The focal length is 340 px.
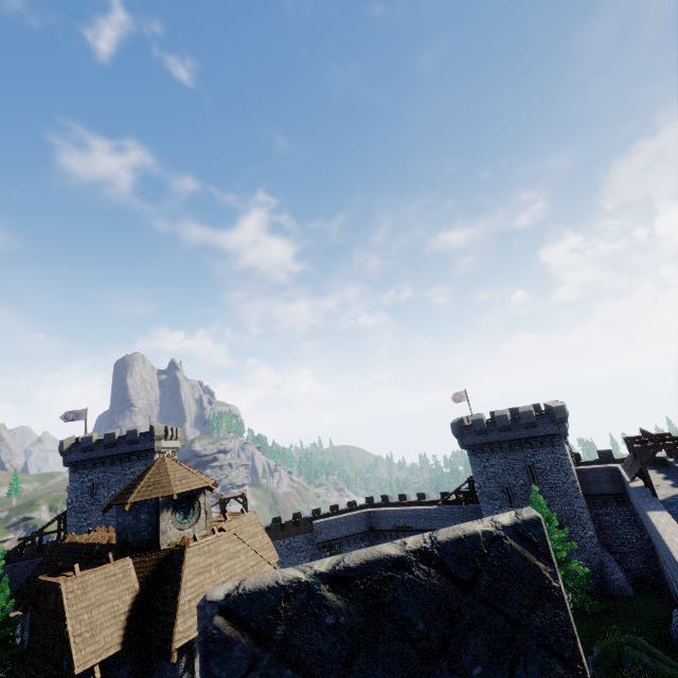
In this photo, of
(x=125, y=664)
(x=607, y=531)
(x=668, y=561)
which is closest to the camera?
(x=125, y=664)

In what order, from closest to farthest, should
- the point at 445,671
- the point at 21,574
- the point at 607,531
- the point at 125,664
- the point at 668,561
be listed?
the point at 445,671
the point at 125,664
the point at 668,561
the point at 607,531
the point at 21,574

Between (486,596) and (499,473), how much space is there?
42.4 metres

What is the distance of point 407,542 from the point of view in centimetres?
129

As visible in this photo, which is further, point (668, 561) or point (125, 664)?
point (668, 561)

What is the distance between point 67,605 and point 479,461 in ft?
121

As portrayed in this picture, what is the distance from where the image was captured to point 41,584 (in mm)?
17125

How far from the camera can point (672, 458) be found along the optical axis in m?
32.8

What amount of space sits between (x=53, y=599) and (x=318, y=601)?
23.6 m

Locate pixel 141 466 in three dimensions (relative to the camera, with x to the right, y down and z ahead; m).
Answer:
(-25.02, 16.17, 42.94)

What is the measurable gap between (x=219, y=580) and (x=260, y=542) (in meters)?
6.28

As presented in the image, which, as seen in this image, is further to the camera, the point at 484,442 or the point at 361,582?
the point at 484,442

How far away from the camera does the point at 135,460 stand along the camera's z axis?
43.0 metres

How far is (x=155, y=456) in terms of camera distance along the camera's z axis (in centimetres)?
4362

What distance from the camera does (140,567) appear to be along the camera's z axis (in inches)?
721

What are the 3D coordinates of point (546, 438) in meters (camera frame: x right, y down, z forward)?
(21.48, 10.27, 35.16)

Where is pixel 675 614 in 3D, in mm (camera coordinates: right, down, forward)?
(23890, 19601, 24078)

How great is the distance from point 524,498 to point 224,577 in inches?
1242

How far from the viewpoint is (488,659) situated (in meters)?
1.20

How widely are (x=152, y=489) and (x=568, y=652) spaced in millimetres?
23870

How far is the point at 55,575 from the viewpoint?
17766 millimetres

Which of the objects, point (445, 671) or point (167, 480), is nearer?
point (445, 671)

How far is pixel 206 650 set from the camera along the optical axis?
1082 millimetres
